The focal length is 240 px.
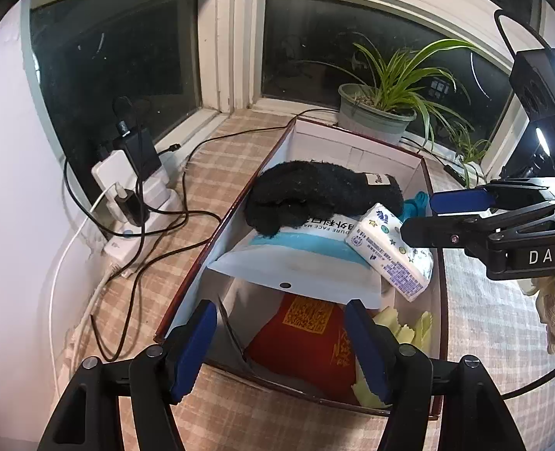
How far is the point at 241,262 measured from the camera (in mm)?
171

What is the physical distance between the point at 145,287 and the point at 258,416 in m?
0.178

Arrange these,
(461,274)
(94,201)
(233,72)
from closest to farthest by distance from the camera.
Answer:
(94,201), (461,274), (233,72)

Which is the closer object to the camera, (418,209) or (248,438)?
(248,438)

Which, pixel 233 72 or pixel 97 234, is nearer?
pixel 97 234

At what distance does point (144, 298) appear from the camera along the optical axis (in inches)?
8.76

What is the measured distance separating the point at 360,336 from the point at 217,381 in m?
0.157

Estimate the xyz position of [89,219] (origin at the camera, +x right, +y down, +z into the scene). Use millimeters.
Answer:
(-206, -11, 203)

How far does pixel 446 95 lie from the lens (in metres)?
0.378

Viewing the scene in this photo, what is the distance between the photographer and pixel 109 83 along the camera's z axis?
0.217m

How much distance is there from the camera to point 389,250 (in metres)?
0.152

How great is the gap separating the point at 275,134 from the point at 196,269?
36.8 centimetres

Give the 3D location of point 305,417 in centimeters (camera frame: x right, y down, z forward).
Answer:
(2.4, 16.6, 15.9)

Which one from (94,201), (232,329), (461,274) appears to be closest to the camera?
(232,329)

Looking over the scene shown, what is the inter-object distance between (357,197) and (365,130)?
22.4 cm

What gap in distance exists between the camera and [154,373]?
58mm

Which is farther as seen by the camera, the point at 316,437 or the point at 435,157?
the point at 435,157

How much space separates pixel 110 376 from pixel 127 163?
245 mm

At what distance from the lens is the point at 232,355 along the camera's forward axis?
0.189 metres

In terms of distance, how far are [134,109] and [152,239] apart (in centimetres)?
20.9

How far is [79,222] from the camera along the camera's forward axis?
0.613 feet

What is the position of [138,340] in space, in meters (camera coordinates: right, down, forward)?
(-0.142, 0.113, 0.191)

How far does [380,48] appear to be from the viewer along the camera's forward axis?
0.364 metres
